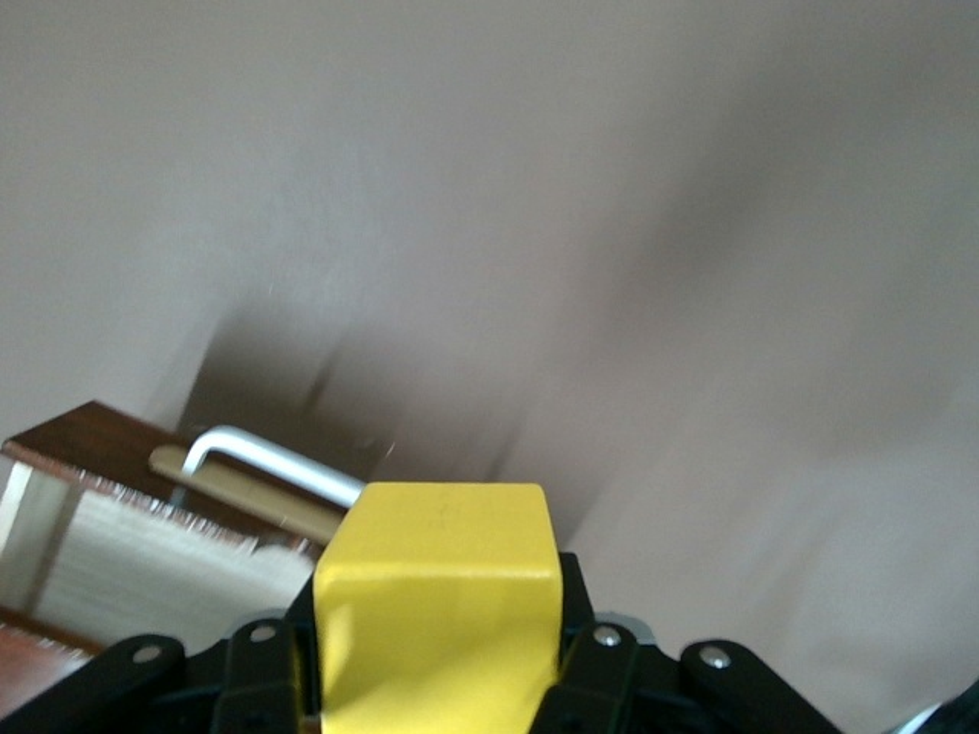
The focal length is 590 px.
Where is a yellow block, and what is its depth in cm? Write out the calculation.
Pixel: (436, 587)
Endpoints: (315, 608), (560, 608)
Size in the image = 560 − 315 = 245 px
True size ≈ 5.2 cm
Depth = focal length × true size / size in the image = 590 × 5.2 / 245 = 12.5 cm
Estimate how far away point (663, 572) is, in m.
0.558
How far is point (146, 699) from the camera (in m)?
0.099
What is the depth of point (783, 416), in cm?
51.7
